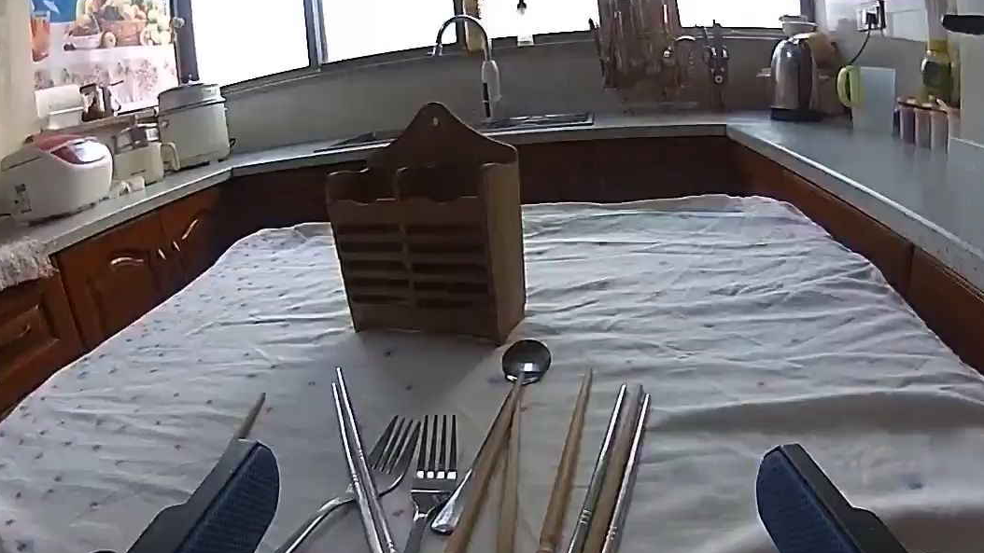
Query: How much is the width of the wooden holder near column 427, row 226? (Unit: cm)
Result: 15.7
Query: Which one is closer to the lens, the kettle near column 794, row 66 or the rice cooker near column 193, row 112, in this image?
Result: kettle
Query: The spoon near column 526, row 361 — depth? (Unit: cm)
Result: 39.3
